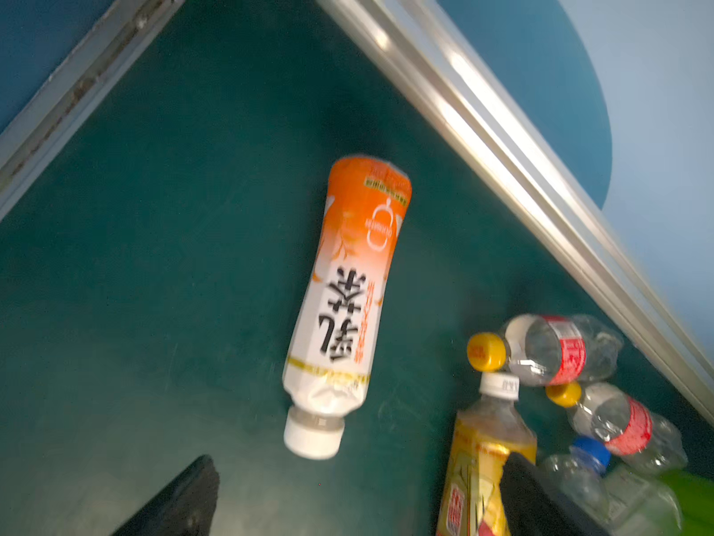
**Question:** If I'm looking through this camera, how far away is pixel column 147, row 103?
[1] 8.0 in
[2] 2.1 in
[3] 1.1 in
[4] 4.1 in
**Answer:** [1] 8.0 in

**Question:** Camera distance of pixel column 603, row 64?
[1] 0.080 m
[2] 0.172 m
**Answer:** [2] 0.172 m

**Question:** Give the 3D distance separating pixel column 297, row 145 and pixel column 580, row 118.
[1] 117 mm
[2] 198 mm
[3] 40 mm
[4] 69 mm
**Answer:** [2] 198 mm

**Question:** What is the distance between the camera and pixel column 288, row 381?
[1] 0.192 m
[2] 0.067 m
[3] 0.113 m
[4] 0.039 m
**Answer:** [1] 0.192 m

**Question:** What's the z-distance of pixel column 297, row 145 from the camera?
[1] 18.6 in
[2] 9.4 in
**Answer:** [2] 9.4 in

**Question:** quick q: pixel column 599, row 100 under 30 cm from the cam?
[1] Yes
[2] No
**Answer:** [1] Yes

